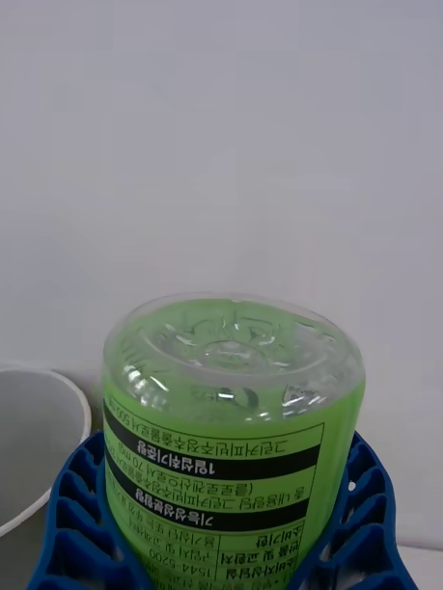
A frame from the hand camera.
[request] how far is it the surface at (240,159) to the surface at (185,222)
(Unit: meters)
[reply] 0.068 m
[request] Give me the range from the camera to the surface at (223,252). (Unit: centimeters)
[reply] 32.5 cm
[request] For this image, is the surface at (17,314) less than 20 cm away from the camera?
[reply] no
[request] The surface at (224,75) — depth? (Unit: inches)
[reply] 10.6 in
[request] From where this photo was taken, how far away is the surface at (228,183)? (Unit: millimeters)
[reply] 298 mm
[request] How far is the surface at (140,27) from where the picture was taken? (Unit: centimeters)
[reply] 26.6 cm
